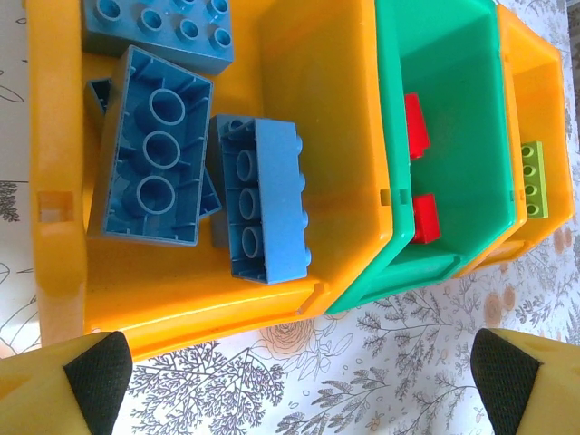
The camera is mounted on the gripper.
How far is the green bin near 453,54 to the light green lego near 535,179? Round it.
Approx. 13 cm.
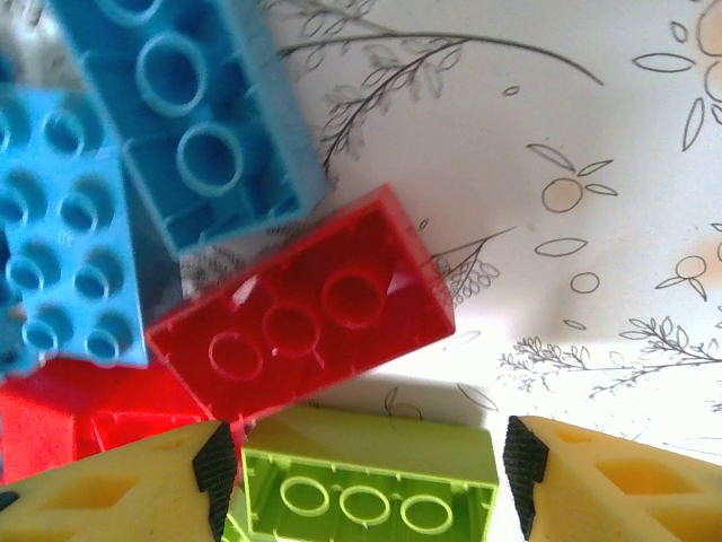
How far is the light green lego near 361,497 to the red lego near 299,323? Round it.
Approx. 5 cm.
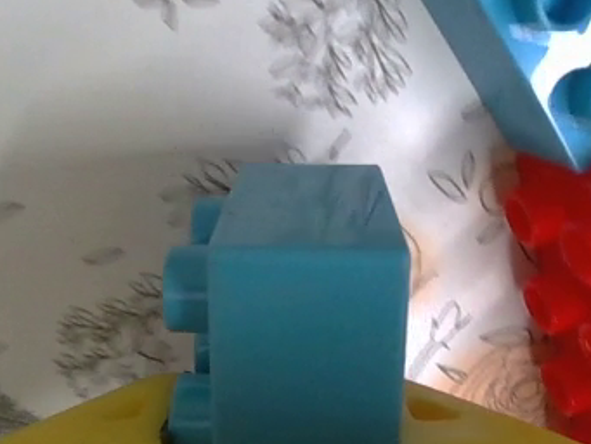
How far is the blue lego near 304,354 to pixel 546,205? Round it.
Approx. 5 cm.
